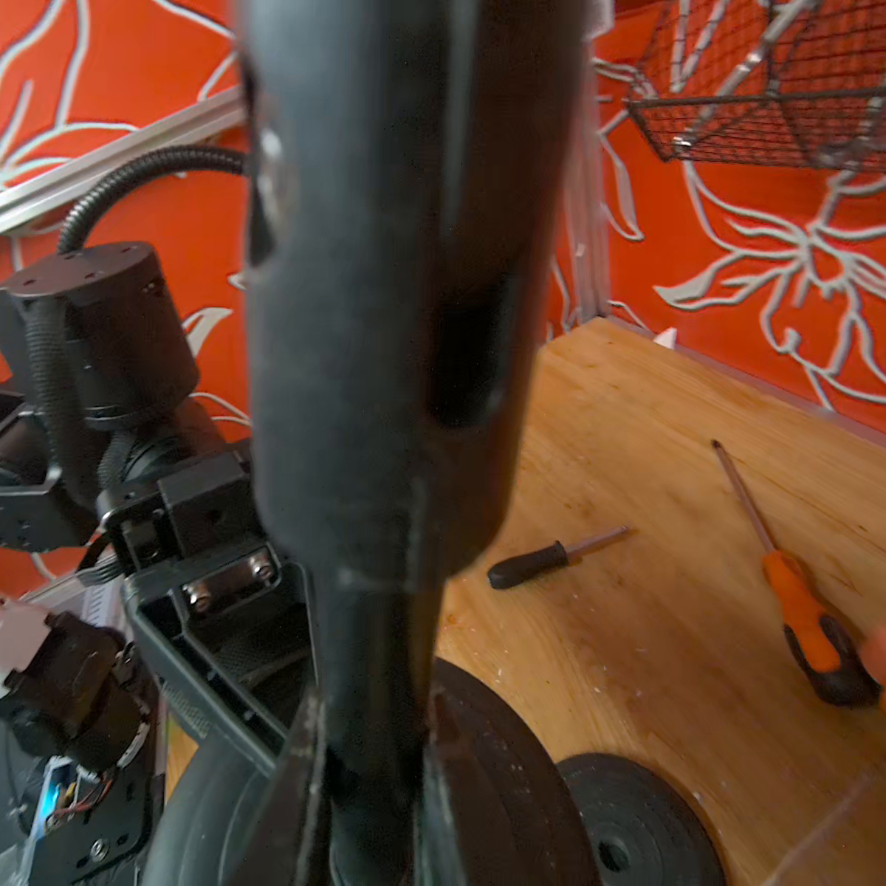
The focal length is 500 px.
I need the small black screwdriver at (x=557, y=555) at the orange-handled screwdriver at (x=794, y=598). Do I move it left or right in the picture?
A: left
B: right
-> B
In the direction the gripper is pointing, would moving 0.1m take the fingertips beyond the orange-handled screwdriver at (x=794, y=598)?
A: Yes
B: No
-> B
